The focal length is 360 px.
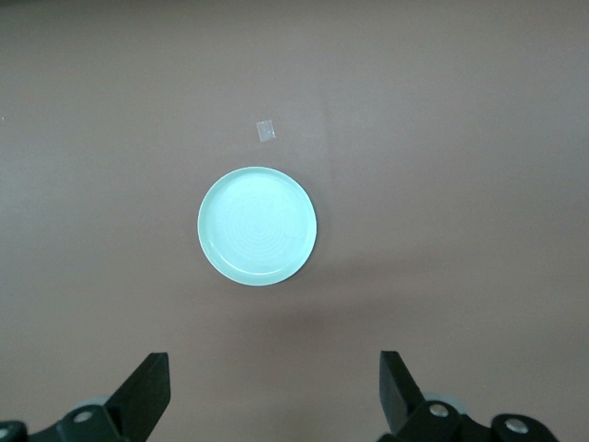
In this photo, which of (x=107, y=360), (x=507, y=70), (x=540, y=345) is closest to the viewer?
(x=507, y=70)

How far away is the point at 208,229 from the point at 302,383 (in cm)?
29.7

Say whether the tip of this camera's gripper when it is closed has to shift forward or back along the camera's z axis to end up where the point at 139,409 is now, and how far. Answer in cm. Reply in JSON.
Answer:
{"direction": "back", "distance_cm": 4.2}

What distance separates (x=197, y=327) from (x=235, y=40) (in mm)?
455

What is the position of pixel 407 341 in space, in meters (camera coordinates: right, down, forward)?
(0.177, 0.187, 0.572)

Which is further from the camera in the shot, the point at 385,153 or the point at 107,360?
the point at 107,360

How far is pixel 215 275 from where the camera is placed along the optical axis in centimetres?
57.8

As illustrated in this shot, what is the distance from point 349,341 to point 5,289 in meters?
0.583

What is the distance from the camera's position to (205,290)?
58.2 cm

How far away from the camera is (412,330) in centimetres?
57.0

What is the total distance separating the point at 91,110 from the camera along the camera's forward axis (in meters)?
0.555

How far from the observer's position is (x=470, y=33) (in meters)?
0.514

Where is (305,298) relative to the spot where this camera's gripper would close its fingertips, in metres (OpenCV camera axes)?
(0.023, 0.056, 0.410)

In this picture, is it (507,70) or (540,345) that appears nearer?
(507,70)

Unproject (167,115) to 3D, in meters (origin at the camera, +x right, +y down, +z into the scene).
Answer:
(-0.202, -0.170, 0.550)

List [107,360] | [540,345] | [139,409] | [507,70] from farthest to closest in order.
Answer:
[107,360], [540,345], [507,70], [139,409]

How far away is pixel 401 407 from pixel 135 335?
583 mm

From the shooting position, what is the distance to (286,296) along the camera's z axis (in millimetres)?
576

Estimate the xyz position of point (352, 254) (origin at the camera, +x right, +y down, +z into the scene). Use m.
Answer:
(0.087, 0.047, 0.562)

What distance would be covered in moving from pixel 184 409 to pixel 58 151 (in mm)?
475

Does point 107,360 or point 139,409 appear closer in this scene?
point 139,409

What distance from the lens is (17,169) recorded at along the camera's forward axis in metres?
0.573

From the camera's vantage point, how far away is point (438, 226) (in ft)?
1.801

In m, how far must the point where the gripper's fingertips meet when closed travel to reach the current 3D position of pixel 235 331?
0.447

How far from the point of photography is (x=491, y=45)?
0.514 m

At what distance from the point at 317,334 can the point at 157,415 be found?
46.2 cm

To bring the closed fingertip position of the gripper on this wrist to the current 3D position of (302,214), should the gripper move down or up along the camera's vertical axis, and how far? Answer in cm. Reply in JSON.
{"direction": "up", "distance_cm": 7.9}
